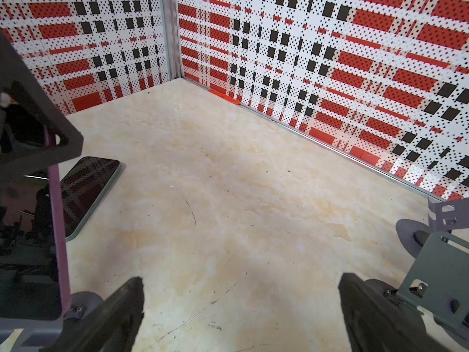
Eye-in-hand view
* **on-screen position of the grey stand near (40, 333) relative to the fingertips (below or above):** below
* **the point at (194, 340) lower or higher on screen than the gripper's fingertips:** lower
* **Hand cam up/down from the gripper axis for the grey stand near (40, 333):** down
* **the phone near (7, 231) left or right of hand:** left
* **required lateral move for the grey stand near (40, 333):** left
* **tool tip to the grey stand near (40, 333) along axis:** 2.7 centimetres
